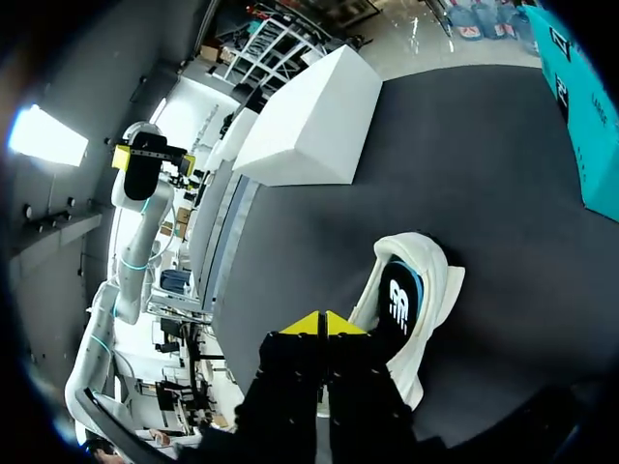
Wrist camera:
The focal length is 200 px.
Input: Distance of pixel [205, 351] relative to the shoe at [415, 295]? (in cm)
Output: 451.1 cm
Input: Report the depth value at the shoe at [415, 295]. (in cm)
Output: 16.2 cm
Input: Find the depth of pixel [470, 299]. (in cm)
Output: 18.5 cm
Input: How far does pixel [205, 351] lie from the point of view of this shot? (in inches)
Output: 124.2 in
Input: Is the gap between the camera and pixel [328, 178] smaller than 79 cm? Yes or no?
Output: Yes
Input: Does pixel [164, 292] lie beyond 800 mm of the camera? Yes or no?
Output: Yes
